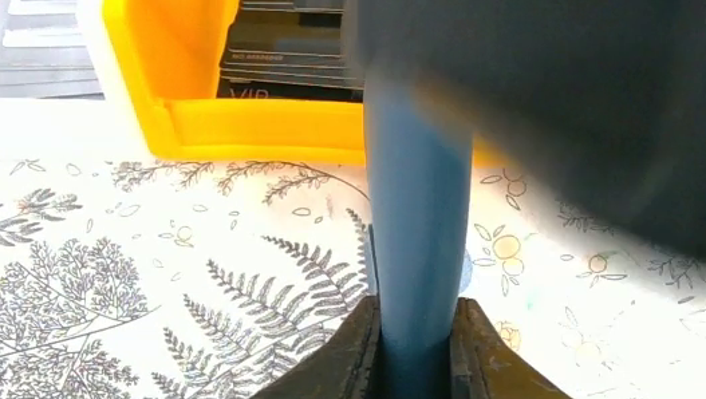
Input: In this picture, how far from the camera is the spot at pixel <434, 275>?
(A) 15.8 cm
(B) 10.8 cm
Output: B
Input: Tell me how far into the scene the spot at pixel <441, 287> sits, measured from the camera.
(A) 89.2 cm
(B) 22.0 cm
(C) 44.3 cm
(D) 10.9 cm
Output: D
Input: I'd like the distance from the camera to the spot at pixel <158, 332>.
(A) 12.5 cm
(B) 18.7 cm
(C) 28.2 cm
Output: C
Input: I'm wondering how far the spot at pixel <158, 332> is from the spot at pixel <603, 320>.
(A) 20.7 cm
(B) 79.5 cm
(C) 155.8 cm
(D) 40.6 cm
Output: A
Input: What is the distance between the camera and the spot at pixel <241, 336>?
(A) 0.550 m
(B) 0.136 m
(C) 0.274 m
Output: C
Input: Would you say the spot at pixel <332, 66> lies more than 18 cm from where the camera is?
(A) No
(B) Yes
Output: B
